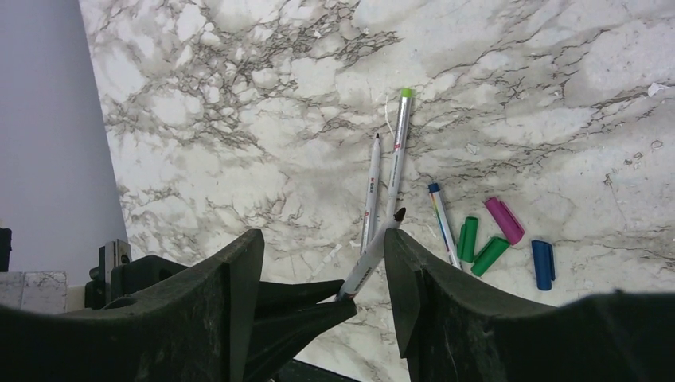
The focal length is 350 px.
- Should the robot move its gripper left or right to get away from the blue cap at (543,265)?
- left
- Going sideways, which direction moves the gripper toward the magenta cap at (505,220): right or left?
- right
